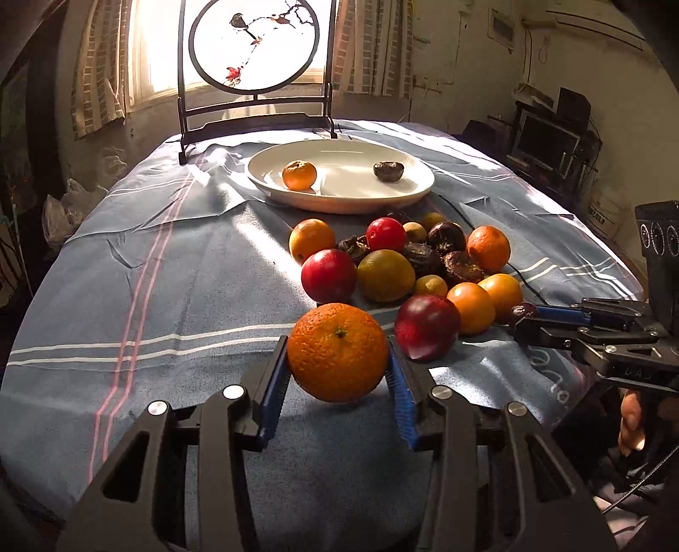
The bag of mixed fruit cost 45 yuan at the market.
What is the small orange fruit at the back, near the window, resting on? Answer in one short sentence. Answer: The small orange fruit is on the white plate.
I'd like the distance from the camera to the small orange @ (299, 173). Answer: 29.8 cm
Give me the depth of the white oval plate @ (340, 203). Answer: 24.6 cm
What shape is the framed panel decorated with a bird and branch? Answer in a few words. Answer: Round, like a circle
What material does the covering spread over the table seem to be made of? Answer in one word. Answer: Fabric
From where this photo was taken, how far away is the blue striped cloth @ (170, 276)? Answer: 19.8 cm
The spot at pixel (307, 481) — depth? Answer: 9.0 cm
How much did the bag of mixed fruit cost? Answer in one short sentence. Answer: The bag of mixed fruit cost 45 yuan.
